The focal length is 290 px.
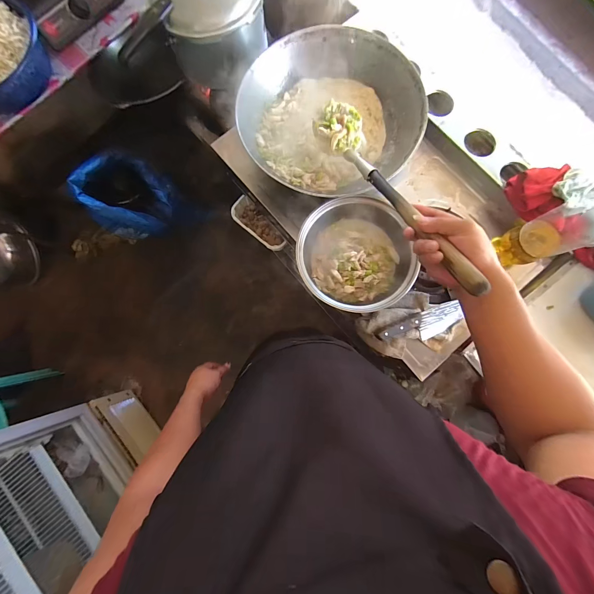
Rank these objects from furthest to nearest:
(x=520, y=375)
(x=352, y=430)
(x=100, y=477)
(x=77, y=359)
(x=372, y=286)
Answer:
1. (x=77, y=359)
2. (x=100, y=477)
3. (x=372, y=286)
4. (x=520, y=375)
5. (x=352, y=430)

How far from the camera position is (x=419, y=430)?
24.8 centimetres

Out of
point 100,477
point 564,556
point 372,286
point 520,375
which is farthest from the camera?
point 100,477

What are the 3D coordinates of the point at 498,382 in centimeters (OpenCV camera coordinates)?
(28.4, 12.1, 40.3)

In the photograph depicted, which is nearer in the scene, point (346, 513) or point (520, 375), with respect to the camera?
point (346, 513)

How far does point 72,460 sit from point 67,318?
870 millimetres

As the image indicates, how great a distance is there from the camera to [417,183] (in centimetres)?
79.9

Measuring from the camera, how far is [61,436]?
1.07 m

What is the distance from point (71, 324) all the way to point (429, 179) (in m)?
1.86

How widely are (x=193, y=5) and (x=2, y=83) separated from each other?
1.913ft

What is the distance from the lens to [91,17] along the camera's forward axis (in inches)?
35.95

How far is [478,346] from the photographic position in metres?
0.43

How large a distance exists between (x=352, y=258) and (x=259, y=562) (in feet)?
1.93

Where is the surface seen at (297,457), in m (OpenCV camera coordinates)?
(0.000, 0.139, 0.246)

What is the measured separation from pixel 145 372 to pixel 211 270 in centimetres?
64.8

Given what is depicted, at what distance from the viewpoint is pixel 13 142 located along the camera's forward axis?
1.41m

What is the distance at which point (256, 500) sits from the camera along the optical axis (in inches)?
8.62

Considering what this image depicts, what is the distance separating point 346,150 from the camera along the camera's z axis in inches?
25.43

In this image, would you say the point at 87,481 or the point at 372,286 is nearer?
the point at 372,286

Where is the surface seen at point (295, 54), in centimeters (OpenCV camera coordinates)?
(-0.3, -60.9, 71.8)

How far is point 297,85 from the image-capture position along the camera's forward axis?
0.76 m

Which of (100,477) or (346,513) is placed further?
(100,477)

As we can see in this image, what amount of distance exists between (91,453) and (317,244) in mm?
1172
